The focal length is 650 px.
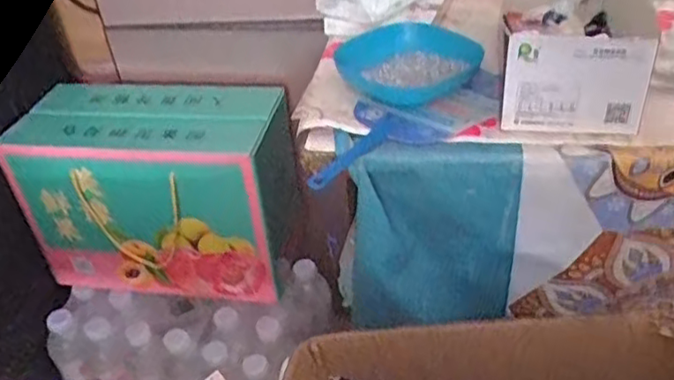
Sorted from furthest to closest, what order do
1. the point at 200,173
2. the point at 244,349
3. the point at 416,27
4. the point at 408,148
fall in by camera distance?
the point at 244,349 > the point at 200,173 > the point at 416,27 > the point at 408,148

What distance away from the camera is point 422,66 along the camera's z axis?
2.202ft

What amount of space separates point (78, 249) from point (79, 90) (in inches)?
8.15

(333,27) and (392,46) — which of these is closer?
(392,46)

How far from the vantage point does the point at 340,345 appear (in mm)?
748

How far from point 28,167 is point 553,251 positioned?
0.61 m

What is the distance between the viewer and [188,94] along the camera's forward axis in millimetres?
831

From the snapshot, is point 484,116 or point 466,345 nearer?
point 484,116

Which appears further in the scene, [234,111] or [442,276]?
[234,111]

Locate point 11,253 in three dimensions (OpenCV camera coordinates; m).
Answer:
(-0.436, 0.084, 0.877)

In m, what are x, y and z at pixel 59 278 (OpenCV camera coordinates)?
(-0.380, 0.122, 0.897)

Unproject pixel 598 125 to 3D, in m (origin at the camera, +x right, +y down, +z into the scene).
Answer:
(0.235, -0.057, 0.577)

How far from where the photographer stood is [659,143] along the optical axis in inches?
22.25

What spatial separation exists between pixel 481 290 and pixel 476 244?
0.226 ft

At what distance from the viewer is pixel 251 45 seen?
80.6cm

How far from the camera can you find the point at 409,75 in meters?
0.66

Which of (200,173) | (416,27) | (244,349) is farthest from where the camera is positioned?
(244,349)

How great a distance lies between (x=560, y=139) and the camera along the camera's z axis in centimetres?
57.9

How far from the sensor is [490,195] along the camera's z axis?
1.944 ft

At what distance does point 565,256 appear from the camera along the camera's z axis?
2.067ft

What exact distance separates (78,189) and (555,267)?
55.6 cm

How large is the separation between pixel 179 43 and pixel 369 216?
1.226 feet

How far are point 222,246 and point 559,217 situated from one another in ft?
1.33
